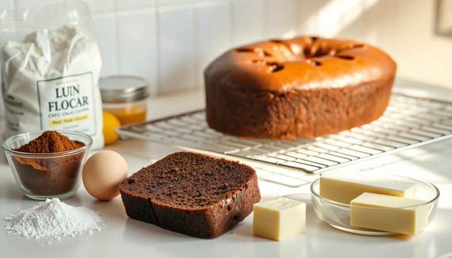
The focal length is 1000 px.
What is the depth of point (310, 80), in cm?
113.8
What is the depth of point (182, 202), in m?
0.929
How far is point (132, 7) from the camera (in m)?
1.358
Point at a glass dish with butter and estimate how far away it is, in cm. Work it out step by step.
Pixel: (375, 203)
Opposite edges: (312, 201), (437, 206)
Apparent span = sqrt((437 - 312)**2 + (206 - 201)**2) = 125 px
Actual span ~ 11.5 cm
Distance from the camera = focal length * actual span / apparent span = 1000 * 11.5 / 125 = 92.0 cm
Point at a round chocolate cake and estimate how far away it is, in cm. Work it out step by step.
Pixel: (298, 88)
Opposite edges: (207, 96), (393, 78)
Apparent span = sqrt((393 - 207)**2 + (96 - 78)**2) = 187 px
Actual span ~ 21.9 cm
Distance from the camera = focal length * actual span / apparent span = 1000 * 21.9 / 187 = 117.1 cm
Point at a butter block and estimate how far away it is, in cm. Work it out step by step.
Pixel: (361, 185)
Opposite edges: (320, 185), (416, 187)
Apparent span = sqrt((416 - 320)**2 + (187 - 185)**2) = 96 px
Actual span ~ 9.2 cm
Distance from the camera = focal length * actual span / apparent span = 1000 * 9.2 / 96 = 95.8 cm
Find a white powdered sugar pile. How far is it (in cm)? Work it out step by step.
Pixel: (53, 220)
Opposite edges: (6, 222), (101, 218)
Apparent span = sqrt((101 - 6)**2 + (222 - 218)**2) = 95 px
Actual span ~ 8.9 cm
Distance from the camera = focal length * actual span / apparent span = 1000 * 8.9 / 95 = 93.7 cm
